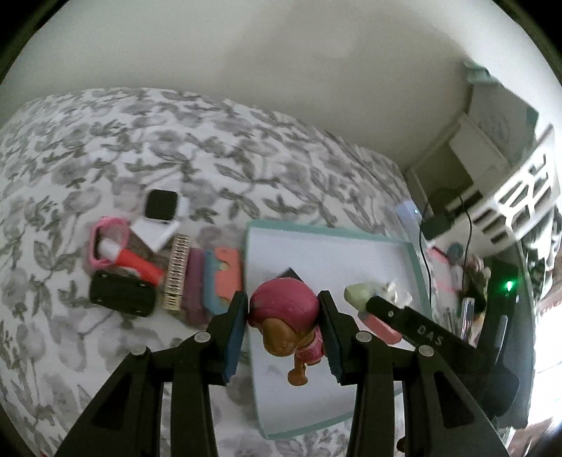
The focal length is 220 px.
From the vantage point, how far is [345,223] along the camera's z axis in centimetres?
32.9

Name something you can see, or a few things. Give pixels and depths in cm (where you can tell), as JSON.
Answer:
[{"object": "floral bedspread", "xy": [175, 140], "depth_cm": 28.3}, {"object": "orange-red tube", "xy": [140, 266], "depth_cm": 16.9}, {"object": "comb-like strip", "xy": [177, 272], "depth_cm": 18.9}, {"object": "black case", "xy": [123, 293], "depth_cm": 15.2}, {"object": "pink ring", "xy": [106, 242]}]

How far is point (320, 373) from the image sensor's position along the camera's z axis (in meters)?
0.205

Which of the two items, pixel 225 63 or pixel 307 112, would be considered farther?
pixel 307 112

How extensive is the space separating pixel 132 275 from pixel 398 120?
0.648m

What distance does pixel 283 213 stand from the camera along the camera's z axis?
29.1cm

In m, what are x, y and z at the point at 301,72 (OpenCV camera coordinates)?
(0.047, -0.374, 0.369)

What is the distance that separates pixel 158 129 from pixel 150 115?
5.4cm

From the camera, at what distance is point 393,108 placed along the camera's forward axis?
424 mm

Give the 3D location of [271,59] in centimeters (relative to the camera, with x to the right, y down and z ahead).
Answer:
(-1.8, -39.0, 34.1)

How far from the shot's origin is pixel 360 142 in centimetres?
52.6

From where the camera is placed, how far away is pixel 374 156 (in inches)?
19.41

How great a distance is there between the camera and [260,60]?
0.343m

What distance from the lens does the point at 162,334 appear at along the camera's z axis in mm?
171

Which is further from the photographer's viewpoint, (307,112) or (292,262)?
(307,112)

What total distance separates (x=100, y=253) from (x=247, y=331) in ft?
0.552

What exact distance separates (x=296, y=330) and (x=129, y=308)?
0.153 metres

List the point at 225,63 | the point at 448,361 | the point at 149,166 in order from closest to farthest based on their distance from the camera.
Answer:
the point at 448,361, the point at 149,166, the point at 225,63
